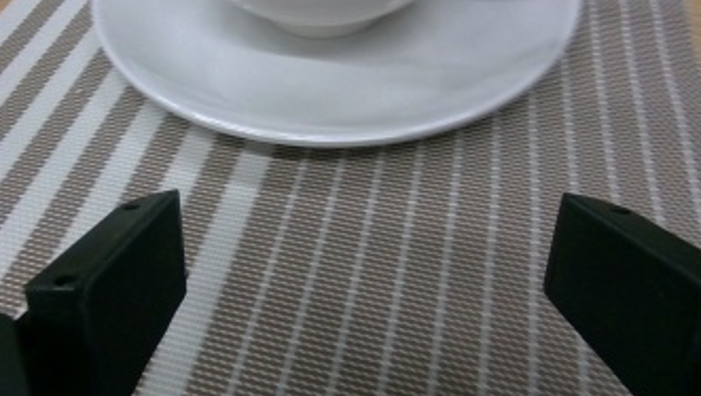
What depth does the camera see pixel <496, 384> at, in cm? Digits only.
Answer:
12.3
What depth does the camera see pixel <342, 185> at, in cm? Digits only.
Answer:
15.6
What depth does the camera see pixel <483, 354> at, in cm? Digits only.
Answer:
12.7
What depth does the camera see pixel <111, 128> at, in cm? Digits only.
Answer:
16.7
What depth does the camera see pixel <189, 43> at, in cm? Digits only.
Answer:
18.5
